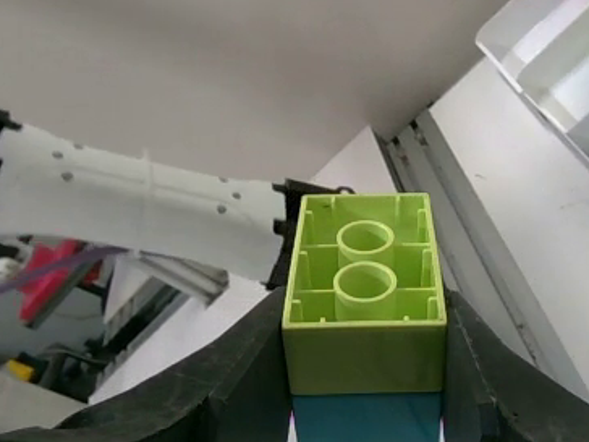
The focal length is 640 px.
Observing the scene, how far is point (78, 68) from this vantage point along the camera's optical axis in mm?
711

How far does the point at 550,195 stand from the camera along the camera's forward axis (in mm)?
490

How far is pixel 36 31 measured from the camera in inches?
27.08

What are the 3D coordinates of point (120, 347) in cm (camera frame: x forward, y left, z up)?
(106.1, 27.3, -20.1)

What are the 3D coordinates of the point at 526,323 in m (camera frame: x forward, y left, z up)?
(0.450, -0.171, -0.076)

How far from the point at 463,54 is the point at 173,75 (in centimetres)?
32.8

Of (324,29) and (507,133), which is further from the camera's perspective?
(324,29)

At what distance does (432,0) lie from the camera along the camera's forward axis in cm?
68.9

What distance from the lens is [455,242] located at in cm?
56.2

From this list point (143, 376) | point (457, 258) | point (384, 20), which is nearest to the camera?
point (457, 258)

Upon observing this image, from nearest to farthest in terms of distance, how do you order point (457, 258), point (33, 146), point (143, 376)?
point (33, 146) < point (457, 258) < point (143, 376)

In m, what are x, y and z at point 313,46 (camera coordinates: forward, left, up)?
(0.713, -0.022, 0.195)

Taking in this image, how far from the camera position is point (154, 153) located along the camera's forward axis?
773 millimetres

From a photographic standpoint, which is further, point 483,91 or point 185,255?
point 483,91

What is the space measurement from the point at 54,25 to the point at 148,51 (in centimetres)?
9.1

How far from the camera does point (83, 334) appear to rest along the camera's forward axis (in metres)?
2.825

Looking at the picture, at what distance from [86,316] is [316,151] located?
223.7 cm

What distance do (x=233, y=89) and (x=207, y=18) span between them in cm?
8.4

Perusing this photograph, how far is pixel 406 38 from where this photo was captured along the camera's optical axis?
712 mm

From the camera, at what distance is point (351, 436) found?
0.137 meters

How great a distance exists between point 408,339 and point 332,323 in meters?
0.015

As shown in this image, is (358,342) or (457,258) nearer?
(358,342)

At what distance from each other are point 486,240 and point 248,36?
351mm
